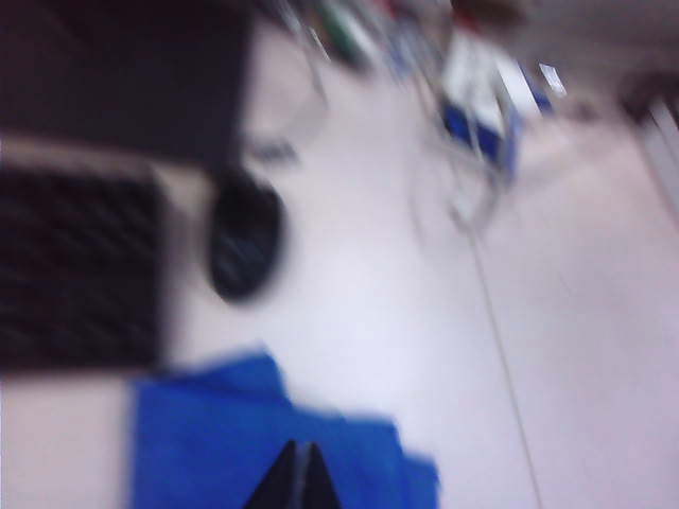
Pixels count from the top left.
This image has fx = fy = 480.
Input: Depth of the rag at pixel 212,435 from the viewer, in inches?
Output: 11 inches from the camera.
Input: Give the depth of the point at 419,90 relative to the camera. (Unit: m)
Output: About 0.54 meters.
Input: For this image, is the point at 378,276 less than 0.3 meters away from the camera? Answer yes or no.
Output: no
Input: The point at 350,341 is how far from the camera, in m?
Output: Roughly 0.38 meters from the viewpoint.
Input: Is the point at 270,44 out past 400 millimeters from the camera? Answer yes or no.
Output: yes
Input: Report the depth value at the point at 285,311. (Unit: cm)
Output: 37 centimeters, roughly.
